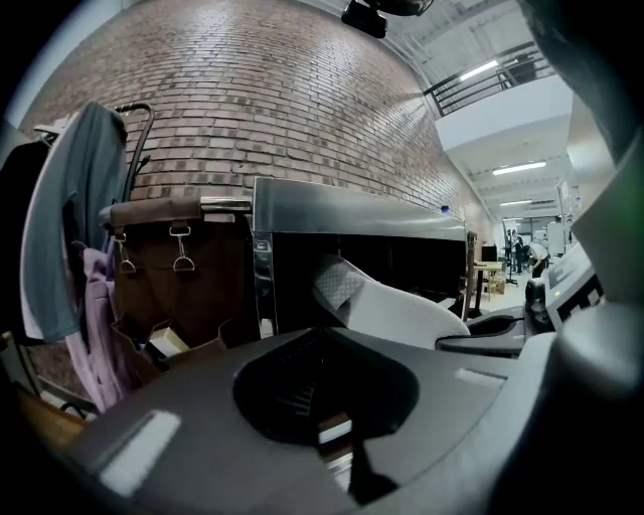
Question: Give me the depth of the held slipper at <386, 306>.
Answer: About 19.8cm.

Question: Need depth of the point at <411, 200> from the camera.
Answer: About 115.4cm.

Question: Relative to the camera, is the point at <382, 296> nearer than the point at <345, 288>? Return a boolean.
Answer: True

Question: From where this photo was taken, how far away is the point at <211, 138>?
Answer: About 49.2cm.

Question: Compute the depth of the point at <202, 295> in camera coordinates.
Answer: About 18.5cm.

Question: Compute the depth of the point at <366, 120> in camera coordinates.
Answer: About 93.3cm.

Question: Please tell me the depth of the point at <432, 138> as seen from the camera.
Answer: About 157.7cm.

